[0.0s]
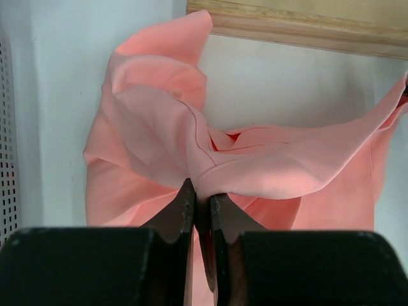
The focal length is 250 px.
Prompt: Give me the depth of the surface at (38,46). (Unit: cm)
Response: 32.9 cm

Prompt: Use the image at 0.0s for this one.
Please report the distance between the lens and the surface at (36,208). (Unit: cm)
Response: 31.0 cm

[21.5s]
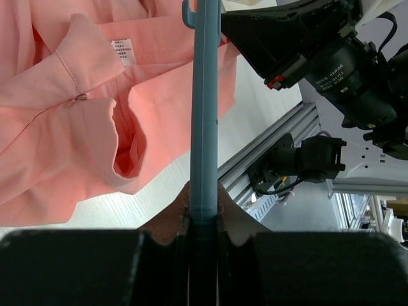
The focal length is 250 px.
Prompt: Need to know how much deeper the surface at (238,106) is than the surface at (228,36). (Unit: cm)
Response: 23.9 cm

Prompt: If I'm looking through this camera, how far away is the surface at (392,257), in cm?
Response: 3.1 cm

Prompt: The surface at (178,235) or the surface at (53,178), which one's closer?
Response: the surface at (178,235)

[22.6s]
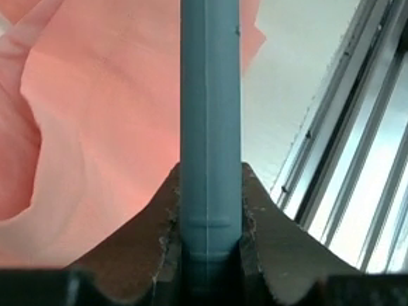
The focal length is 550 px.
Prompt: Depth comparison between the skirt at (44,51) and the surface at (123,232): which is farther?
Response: the skirt at (44,51)

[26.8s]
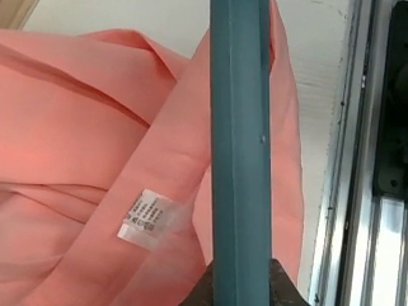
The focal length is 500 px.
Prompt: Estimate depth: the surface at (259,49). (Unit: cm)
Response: 10.6 cm

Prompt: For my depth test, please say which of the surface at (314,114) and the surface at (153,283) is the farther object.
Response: the surface at (314,114)

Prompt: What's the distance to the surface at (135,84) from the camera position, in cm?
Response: 40.2 cm

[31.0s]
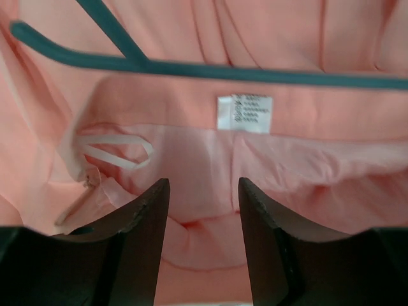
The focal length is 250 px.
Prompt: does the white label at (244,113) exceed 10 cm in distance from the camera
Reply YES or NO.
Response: YES

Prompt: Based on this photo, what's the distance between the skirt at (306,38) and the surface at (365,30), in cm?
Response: 4.4 cm

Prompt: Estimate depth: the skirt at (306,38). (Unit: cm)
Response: 19.6 cm

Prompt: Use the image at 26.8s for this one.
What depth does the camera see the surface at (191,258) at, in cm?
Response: 33.9 cm

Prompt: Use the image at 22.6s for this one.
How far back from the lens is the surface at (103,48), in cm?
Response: 31.9 cm

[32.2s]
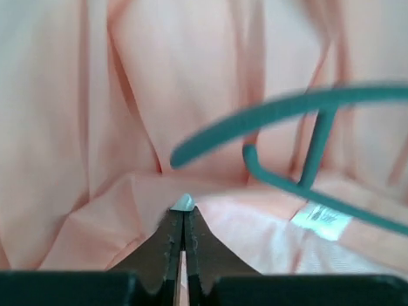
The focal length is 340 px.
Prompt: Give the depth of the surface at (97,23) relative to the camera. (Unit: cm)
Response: 23.4 cm

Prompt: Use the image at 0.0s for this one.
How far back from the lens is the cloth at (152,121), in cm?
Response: 19.9 cm

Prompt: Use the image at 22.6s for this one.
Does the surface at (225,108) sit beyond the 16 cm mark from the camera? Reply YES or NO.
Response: NO

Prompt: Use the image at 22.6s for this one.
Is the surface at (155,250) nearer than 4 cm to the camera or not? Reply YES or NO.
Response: NO

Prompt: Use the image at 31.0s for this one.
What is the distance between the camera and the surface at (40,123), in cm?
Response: 22.1 cm

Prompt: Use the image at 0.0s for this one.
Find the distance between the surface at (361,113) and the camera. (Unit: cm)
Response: 34.6 cm

